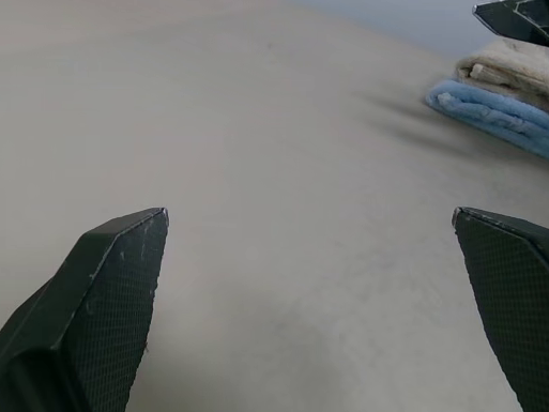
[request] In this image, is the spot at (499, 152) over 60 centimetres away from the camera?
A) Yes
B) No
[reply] B
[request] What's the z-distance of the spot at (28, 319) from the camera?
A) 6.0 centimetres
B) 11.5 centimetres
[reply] A
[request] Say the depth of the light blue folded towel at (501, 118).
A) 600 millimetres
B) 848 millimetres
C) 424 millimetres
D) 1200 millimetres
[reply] C
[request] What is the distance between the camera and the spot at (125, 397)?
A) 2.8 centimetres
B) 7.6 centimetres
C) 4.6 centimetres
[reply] B
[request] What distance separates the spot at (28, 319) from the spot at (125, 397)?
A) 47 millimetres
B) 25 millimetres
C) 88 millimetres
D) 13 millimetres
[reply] B
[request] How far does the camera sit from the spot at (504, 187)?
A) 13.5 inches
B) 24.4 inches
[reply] A
